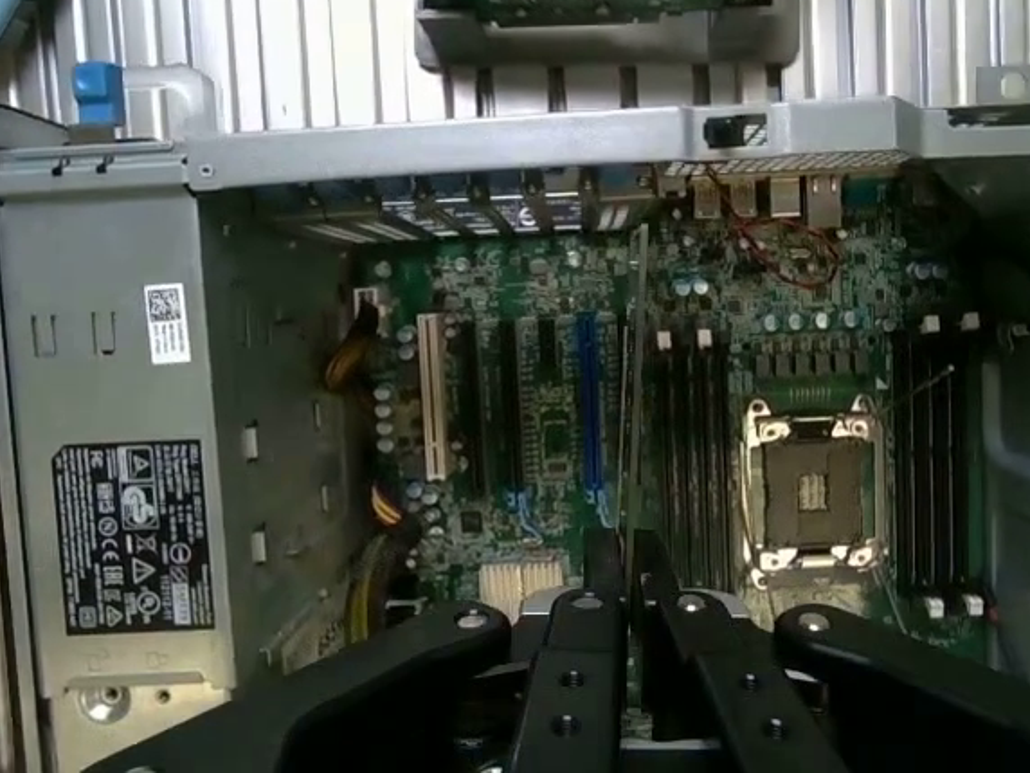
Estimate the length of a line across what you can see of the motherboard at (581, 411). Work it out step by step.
Real size ≈ 31.5 cm
Opposite edges: (371, 408), (971, 418)
Size in pixels = sqrt((971 - 371)^2 + (418 - 408)^2) = 600 px
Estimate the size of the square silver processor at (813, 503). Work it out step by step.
Real size ≈ 8.3 cm
Opposite edges: (813, 415), (813, 570)
Size in pixels = 570 - 415 = 155 px
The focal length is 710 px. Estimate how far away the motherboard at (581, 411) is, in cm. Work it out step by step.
Distance from the camera = focal length * real size / size in pixels = 710 * 31.5 / 600 = 37.3 cm
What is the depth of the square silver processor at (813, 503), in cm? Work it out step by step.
Distance from the camera = focal length * real size / size in pixels = 710 * 8.3 / 155 = 38.0 cm
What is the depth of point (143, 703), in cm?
23.6
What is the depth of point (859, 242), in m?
0.37
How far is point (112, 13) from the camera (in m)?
0.39
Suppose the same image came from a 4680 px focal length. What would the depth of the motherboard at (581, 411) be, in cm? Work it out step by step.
Distance from the camera = focal length * real size / size in pixels = 4680 * 31.5 / 600 = 245.7 cm
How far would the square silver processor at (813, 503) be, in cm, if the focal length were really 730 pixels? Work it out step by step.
Distance from the camera = focal length * real size / size in pixels = 730 * 8.3 / 155 = 39.1 cm
